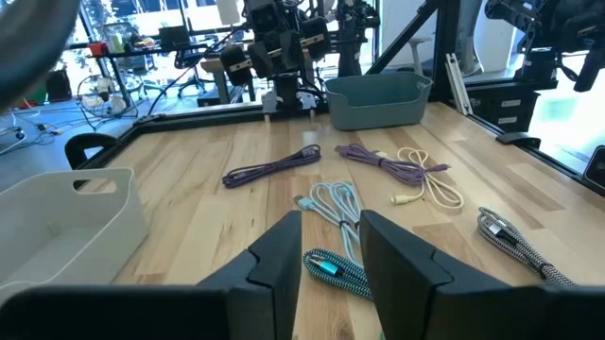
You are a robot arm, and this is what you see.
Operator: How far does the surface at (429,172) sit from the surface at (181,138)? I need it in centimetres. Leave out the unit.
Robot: 52.0
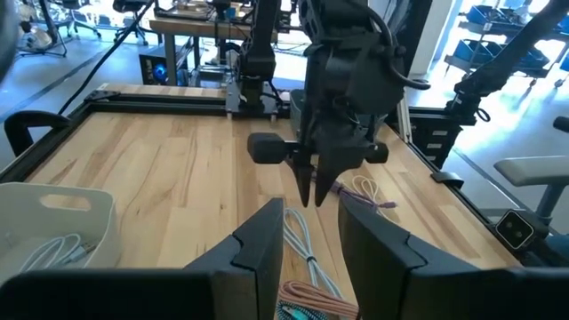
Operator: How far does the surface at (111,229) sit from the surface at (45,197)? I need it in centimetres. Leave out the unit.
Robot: 15.4
